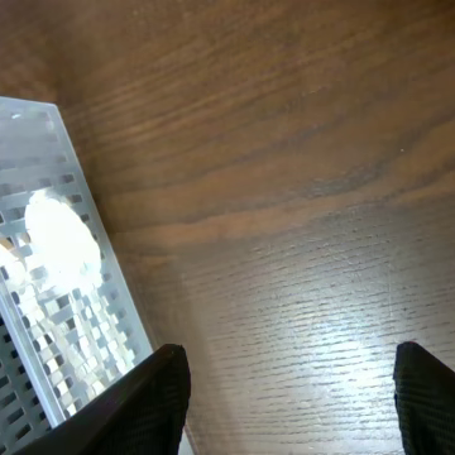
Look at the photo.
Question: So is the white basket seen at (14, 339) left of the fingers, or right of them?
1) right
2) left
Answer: 2

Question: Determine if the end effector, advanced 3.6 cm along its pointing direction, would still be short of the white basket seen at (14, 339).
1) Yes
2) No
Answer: 1

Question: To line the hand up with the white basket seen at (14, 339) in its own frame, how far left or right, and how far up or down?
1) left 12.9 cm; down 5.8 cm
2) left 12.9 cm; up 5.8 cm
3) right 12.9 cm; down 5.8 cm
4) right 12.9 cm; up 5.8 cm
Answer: 1

